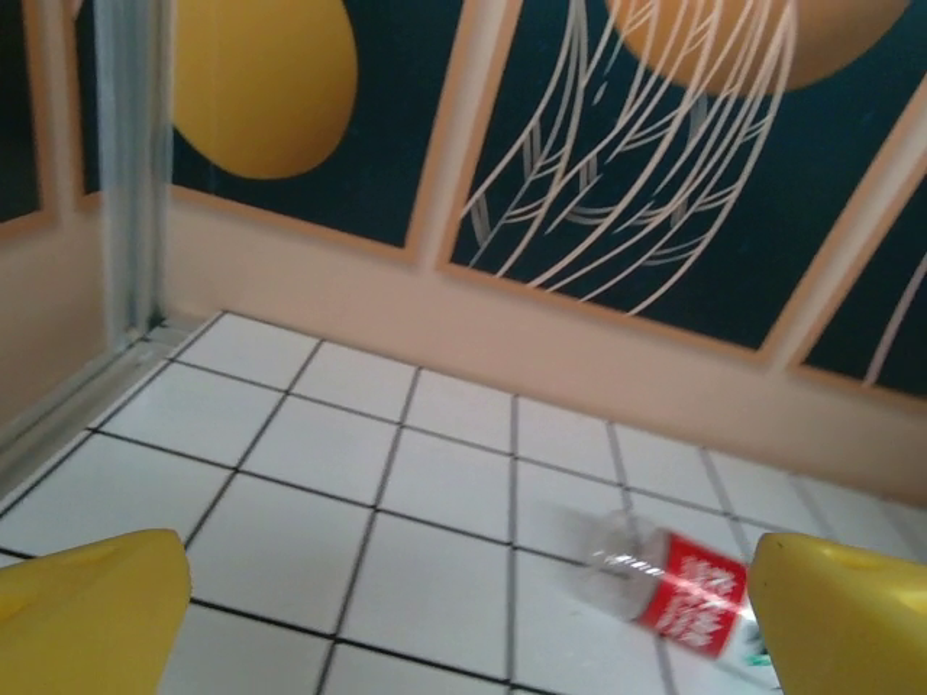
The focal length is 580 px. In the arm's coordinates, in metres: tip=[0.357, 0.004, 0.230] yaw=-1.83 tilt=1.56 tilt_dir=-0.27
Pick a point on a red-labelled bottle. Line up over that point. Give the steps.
Red-labelled bottle: pixel (675, 584)
Going straight down, the gripper lands: below the picture
Offset right in the picture: about 0.176 m
Offset up in the picture: about 0.169 m
Picture right, in the arm's axes = (cos(yaw), sin(yaw)) = (cos(-1.83), sin(-1.83)) = (-0.256, -0.967)
Picture up, in the arm's axes = (-sin(yaw), cos(yaw)) = (0.967, -0.256)
Move = offset right * picture right + offset up * picture up = 0.176 * (-0.256, -0.967) + 0.169 * (0.967, -0.256) = (0.118, -0.213) m
Goal = tip + move = (0.357, 0.004) + (0.118, -0.213) = (0.475, -0.209) m
Length of the move = sqrt(0.118^2 + (-0.213)^2) = 0.244 m
Lined up already (within 0.02 m)? 0.244 >= 0.02, so no
